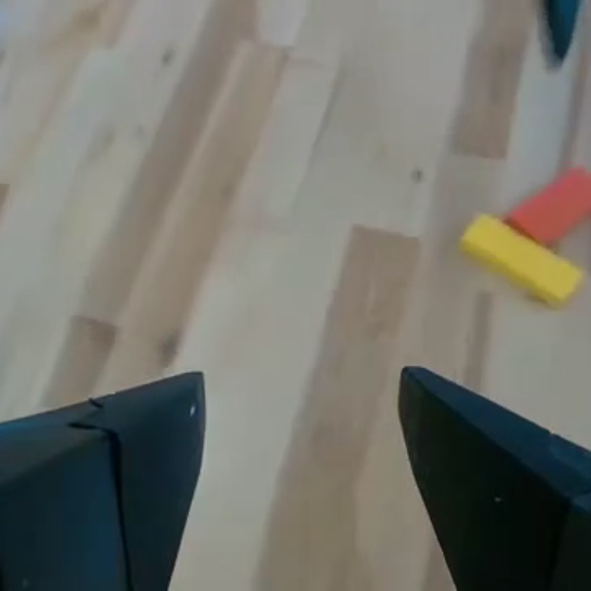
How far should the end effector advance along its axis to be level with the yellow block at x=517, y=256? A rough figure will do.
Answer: 0.23 metres
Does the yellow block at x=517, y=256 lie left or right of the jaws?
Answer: Right
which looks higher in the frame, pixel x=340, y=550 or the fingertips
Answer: The fingertips
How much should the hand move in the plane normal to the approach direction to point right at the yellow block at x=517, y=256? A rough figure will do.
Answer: Right by 0.16 metres, then down by 0.03 metres
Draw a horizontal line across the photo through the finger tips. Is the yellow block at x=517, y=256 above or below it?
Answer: Above
